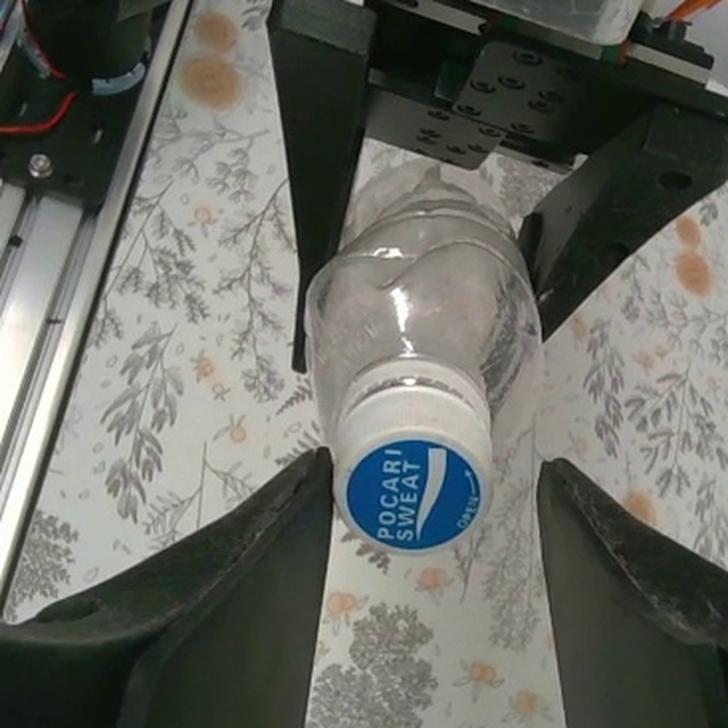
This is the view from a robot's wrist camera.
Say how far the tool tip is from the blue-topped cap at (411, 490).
0.3 inches
